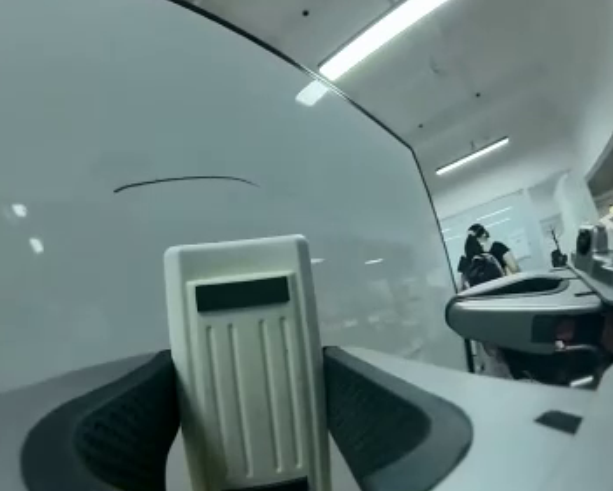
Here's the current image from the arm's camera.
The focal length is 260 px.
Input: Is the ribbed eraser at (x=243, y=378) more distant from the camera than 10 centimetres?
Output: no
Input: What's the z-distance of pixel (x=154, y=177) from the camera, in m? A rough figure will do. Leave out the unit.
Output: 0.23
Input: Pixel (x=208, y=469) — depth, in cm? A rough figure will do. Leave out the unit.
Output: 7
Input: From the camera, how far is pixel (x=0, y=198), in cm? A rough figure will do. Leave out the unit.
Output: 12
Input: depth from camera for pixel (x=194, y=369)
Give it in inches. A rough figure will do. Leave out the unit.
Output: 3
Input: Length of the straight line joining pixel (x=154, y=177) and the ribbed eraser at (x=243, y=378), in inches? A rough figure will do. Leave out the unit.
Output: 9
